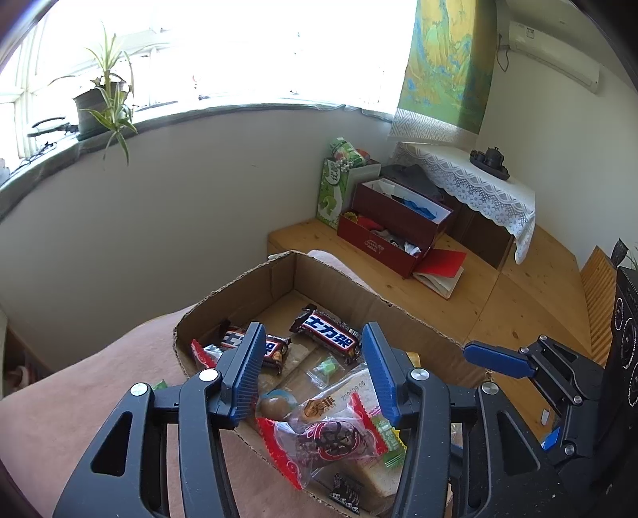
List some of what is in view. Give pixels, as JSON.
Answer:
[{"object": "pinkish cloth", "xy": [79, 398]}]

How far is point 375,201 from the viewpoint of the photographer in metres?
0.756

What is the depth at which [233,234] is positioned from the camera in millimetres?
728

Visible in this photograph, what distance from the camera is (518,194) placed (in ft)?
2.405

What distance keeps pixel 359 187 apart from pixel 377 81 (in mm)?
1504

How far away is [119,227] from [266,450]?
0.589 m

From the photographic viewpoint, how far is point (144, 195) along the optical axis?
0.464 m

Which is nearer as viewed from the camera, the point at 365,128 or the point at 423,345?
the point at 423,345

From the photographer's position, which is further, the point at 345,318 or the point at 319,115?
the point at 319,115

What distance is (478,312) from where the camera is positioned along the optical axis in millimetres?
647

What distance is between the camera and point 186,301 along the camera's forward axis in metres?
0.730

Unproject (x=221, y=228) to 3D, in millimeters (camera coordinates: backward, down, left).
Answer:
(-684, -107, 276)

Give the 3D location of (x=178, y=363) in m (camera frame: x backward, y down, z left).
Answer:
(-0.213, 0.103, 0.142)

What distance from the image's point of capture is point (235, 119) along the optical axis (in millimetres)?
518

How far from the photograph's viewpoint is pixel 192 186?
0.548 metres

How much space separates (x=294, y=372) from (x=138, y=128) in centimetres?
55.9

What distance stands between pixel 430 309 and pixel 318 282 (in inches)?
19.96

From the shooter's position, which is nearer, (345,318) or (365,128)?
(345,318)
